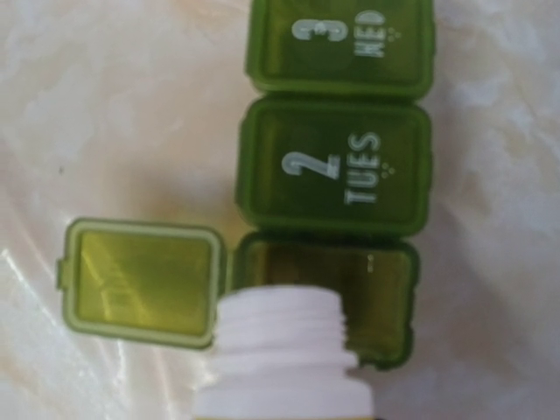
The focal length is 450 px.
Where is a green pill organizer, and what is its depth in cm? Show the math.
Location: (325, 47)
Edges: (248, 49), (435, 49)
Size in the image = 435 − 248 = 187 px
Actual size ≈ 4.2 cm
Distance from the camera = focal length × actual size ÷ size in the image = 450 × 4.2 ÷ 187 = 10.1 cm
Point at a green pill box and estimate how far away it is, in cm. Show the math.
Location: (333, 166)
Edges: (239, 161), (430, 172)
Size in the image = √((430 − 239)² + (172 − 161)²) = 191 px
Actual size ≈ 4.1 cm
Distance from the camera = focal length × actual size ÷ size in the image = 450 × 4.1 ÷ 191 = 9.7 cm
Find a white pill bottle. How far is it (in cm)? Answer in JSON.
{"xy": [281, 363], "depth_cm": 7.4}
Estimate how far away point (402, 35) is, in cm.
9.2
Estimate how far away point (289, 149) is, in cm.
9.4
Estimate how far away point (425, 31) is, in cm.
9.1
